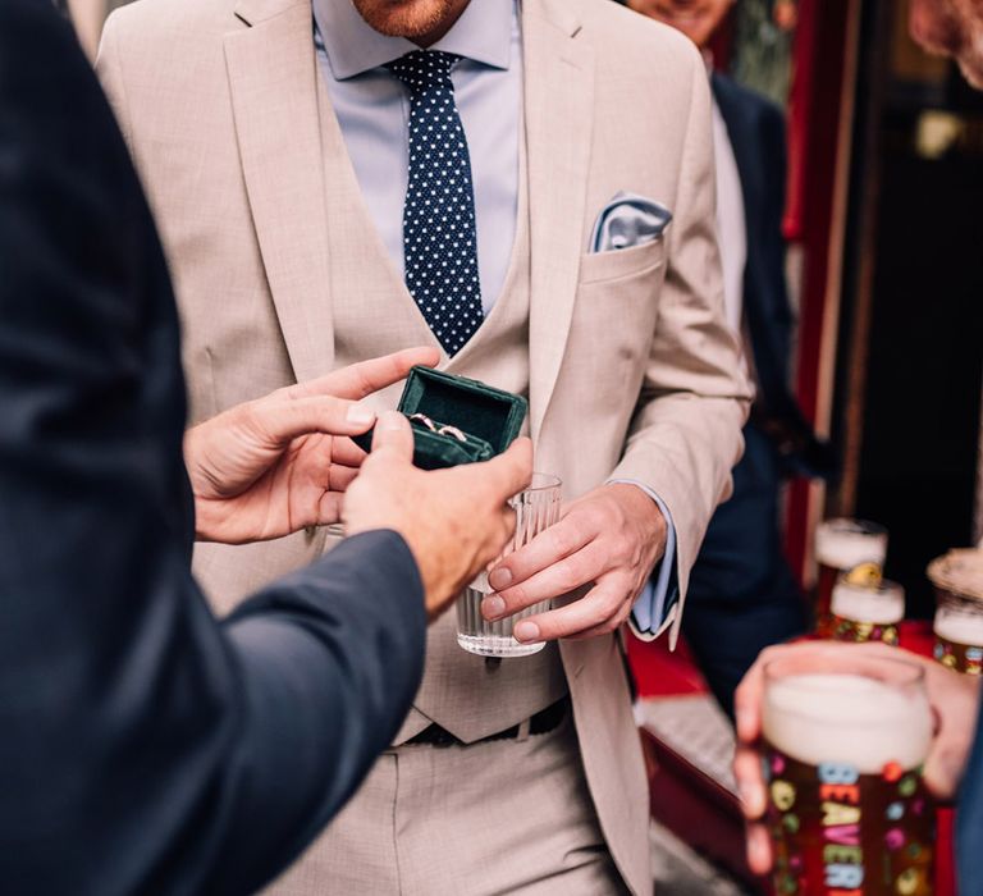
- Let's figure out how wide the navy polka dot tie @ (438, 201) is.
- I'd estimate 0.07 m.
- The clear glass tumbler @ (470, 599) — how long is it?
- That's around 0.17 m.
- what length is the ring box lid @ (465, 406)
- It measures roughly 0.10 m.
